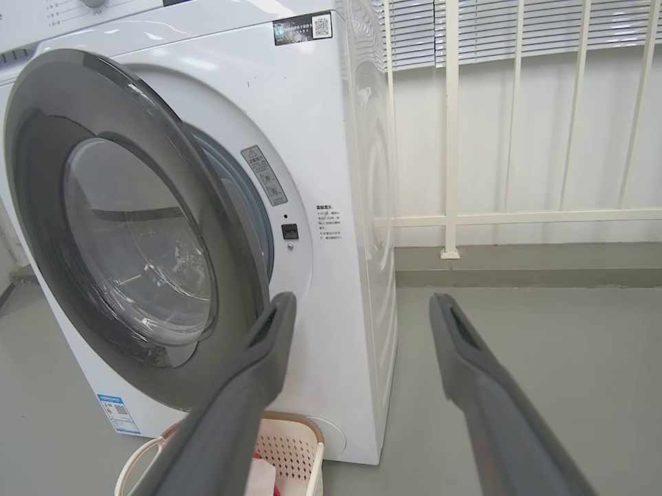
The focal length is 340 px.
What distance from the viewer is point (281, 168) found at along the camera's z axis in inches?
17.46

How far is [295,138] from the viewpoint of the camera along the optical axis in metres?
0.410

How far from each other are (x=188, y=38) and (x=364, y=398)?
0.549m

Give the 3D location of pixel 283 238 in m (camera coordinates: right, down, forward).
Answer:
(-0.069, -0.014, 0.485)

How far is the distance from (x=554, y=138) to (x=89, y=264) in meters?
1.342

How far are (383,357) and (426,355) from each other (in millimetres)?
288

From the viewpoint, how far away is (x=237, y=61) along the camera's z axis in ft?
1.304

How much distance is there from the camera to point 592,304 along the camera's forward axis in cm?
98.4

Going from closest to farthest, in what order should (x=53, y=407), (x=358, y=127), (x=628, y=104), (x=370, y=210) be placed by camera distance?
(x=358, y=127) → (x=370, y=210) → (x=53, y=407) → (x=628, y=104)

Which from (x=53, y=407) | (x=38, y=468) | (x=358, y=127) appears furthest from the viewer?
(x=53, y=407)

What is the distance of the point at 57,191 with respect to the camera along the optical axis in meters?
0.513

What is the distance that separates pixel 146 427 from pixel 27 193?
0.493 meters

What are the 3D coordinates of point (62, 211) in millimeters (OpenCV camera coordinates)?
(-414, -57, 531)

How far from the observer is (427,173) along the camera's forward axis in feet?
4.020

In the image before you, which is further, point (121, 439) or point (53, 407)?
point (53, 407)

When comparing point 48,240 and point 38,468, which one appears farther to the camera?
point 38,468

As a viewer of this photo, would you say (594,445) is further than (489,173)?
No

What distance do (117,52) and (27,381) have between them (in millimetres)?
1065

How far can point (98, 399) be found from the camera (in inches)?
27.89

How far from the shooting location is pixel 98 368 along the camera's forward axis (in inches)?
26.29

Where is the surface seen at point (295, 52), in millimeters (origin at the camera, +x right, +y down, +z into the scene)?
(-41, -220, 378)

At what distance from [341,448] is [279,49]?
0.605 meters

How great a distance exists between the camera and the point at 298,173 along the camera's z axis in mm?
425
